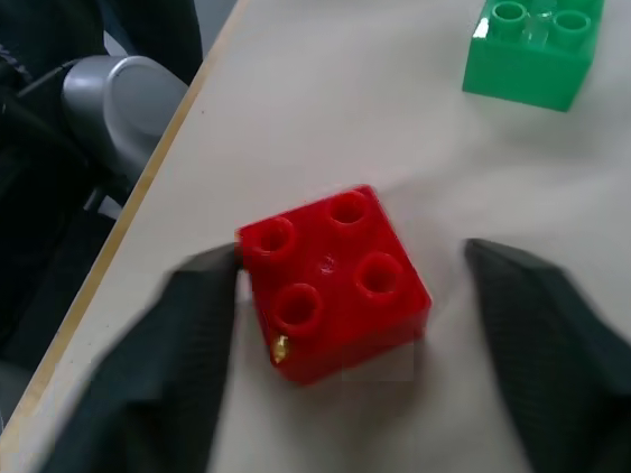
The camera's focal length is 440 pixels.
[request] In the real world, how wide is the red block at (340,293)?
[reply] About 31 mm
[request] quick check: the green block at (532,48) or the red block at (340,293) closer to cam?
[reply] The red block
